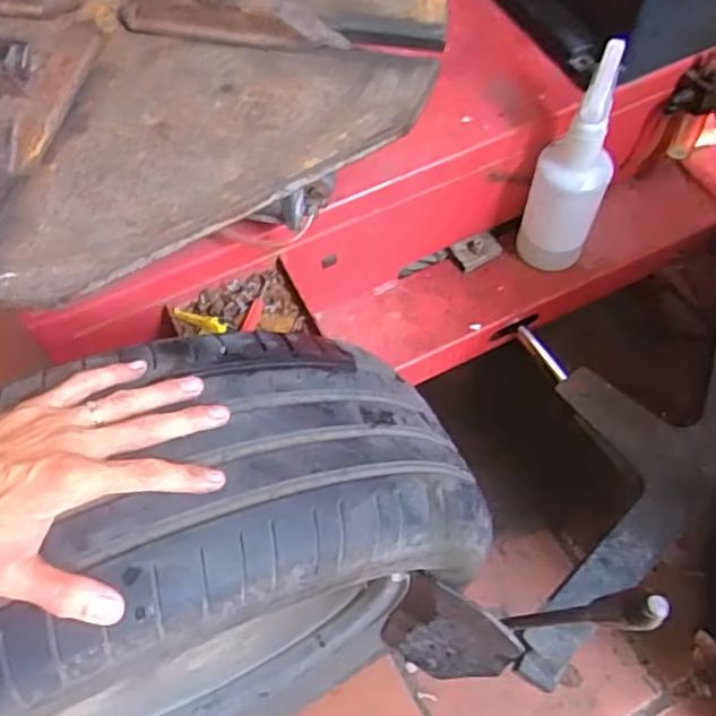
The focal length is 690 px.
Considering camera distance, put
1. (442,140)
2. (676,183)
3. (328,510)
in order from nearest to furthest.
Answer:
(328,510) → (442,140) → (676,183)

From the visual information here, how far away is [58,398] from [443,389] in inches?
31.97

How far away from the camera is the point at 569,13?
35.50 inches

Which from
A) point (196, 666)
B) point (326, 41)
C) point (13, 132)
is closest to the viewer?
point (13, 132)

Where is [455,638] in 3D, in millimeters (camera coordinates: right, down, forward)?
(112, 325, 805)

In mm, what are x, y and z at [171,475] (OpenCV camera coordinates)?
(-118, 74, 433)

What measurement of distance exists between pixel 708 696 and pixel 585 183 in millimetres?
720

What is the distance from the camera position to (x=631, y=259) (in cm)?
96.8

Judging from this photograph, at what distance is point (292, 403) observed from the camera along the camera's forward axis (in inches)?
20.92

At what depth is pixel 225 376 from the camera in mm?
519

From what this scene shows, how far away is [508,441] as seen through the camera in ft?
3.75

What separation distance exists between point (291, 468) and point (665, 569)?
856mm

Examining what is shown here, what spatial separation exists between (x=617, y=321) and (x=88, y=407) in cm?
100.7

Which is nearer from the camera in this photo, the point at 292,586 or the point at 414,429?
the point at 292,586

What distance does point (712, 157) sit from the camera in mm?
1034

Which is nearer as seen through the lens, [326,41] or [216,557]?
[216,557]

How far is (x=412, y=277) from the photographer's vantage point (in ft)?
3.14

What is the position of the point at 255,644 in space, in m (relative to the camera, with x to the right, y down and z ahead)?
(-0.137, 0.380, 0.916)

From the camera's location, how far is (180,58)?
63.0 centimetres

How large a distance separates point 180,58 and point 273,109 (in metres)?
0.12

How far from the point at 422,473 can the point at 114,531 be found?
25.1cm

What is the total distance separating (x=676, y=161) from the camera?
1022mm

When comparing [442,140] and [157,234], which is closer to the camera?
[157,234]
